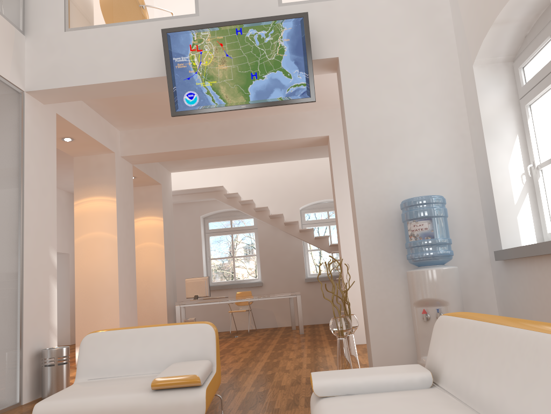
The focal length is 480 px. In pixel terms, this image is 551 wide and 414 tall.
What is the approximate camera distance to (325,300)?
10.5 metres

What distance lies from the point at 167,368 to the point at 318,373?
3.33 feet

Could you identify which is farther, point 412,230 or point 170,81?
point 170,81

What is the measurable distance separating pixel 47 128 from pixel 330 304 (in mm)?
7128

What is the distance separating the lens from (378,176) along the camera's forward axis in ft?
14.4

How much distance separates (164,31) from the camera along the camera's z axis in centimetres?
450

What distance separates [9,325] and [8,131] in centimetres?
179

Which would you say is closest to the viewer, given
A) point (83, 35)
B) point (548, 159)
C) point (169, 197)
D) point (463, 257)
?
point (548, 159)

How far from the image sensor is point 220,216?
1134cm

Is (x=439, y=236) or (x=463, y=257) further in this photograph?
(x=463, y=257)

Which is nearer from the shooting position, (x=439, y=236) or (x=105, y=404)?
(x=105, y=404)

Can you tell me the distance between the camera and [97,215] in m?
6.88

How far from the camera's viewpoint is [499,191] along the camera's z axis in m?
4.00

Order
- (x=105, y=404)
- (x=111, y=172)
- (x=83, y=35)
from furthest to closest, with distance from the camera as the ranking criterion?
(x=111, y=172), (x=83, y=35), (x=105, y=404)

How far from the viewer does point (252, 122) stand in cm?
715

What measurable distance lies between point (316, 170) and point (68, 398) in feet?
29.1

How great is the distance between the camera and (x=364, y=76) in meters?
4.57

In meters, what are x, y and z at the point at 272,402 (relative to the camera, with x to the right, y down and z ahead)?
(-0.03, 1.47, 3.61)

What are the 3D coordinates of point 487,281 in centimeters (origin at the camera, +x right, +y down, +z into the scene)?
(186, 65, 418)

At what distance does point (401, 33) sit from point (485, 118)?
47.4 inches

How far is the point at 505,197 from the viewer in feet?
13.1

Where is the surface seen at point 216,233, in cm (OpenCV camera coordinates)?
(-139, 62, 1126)

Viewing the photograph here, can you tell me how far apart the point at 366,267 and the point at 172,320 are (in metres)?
5.79
